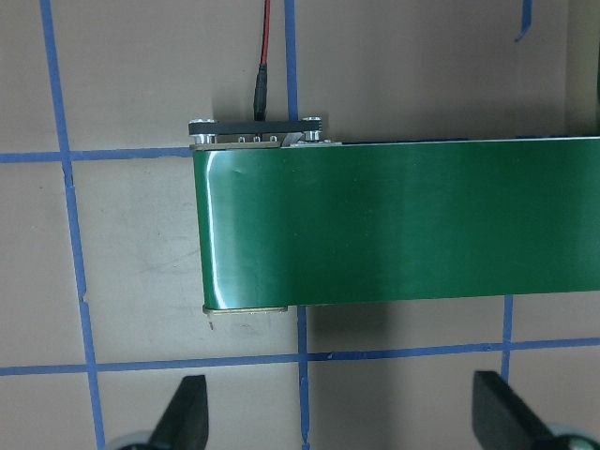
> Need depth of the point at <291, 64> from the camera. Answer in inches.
17.5 inches
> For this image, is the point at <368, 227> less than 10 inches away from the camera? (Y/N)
N
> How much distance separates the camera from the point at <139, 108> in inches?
17.5 inches
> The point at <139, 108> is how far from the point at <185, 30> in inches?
3.6 inches
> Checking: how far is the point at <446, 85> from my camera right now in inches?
17.9 inches
